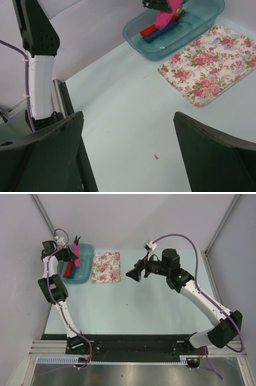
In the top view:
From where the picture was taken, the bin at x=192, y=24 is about 64.2 cm away.
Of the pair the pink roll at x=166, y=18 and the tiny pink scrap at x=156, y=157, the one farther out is the pink roll.
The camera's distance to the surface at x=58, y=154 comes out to 9.7 cm.
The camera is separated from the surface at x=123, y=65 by 66.0 cm.
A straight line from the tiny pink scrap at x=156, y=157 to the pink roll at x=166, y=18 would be 45.4 cm long.
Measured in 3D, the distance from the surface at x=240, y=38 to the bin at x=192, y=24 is 19.4 cm.
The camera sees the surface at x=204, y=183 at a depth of 9.0 cm.
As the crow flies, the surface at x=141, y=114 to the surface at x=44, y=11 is 38.3 cm.
